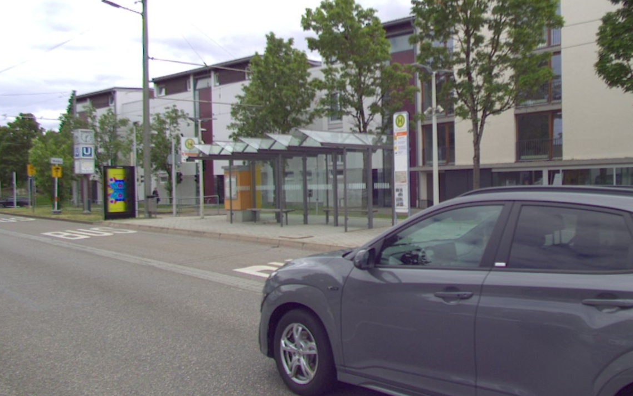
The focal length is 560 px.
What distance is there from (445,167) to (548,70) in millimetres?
11122

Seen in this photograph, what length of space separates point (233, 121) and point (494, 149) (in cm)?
2255

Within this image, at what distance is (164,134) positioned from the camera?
1998 inches

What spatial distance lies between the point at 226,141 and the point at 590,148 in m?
28.5

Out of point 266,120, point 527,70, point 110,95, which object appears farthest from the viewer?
point 110,95

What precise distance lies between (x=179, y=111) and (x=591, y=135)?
34882 mm

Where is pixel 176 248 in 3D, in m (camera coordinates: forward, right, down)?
(15.16, -3.61, 1.29)

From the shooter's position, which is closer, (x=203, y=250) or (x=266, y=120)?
(x=203, y=250)

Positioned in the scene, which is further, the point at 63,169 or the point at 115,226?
the point at 63,169

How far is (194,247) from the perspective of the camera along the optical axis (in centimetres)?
1504

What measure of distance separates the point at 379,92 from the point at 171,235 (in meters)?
13.8

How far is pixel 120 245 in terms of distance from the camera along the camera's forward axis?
16.8 m

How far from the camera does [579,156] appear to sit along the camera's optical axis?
81.0 ft

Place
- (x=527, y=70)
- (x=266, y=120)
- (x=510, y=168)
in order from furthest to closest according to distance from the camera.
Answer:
1. (x=266, y=120)
2. (x=510, y=168)
3. (x=527, y=70)

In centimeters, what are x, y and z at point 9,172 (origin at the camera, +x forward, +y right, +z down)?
(6445, -3298, -272)

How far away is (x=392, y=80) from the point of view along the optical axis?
26.4 m

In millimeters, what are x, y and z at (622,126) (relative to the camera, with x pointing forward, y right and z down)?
(23134, 13475, -3054)

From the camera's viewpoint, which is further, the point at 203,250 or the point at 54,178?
the point at 54,178

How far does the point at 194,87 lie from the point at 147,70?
22755mm

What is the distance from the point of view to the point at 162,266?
12249mm

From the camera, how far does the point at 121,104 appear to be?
185ft

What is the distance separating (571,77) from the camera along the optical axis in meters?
24.9

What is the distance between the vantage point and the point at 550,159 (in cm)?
2604
